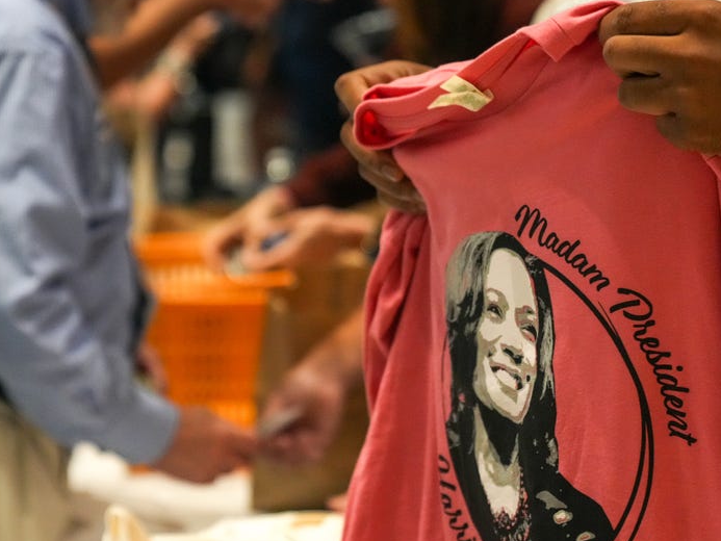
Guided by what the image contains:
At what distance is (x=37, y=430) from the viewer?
216 cm

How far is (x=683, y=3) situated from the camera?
3.50 ft

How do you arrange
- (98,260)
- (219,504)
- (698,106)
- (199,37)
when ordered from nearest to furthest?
(698,106) < (98,260) < (219,504) < (199,37)

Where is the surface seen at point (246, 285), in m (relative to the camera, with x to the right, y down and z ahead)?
(-0.22, 0.03, 2.78)

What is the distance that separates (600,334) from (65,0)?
121 centimetres

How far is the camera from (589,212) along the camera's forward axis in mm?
1234

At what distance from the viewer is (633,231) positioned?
121cm

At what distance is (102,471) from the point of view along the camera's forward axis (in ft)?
9.07

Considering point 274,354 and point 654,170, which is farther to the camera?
point 274,354

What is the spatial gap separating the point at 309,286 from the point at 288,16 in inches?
64.1

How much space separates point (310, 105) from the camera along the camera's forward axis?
3848mm

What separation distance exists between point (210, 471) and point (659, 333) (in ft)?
3.91

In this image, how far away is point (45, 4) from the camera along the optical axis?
208 cm

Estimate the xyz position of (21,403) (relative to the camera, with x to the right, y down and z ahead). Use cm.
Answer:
(-48, 19, 201)

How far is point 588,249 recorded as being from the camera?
1.24m

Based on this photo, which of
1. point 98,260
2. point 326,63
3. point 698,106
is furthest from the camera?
point 326,63

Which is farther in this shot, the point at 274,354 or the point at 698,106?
the point at 274,354

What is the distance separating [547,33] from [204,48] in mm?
3854

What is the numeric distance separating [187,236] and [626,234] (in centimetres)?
234

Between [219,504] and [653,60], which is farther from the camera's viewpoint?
[219,504]

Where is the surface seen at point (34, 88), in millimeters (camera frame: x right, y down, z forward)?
(-445, -248, 1943)

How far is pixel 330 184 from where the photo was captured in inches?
121

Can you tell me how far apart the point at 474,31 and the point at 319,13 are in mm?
1455
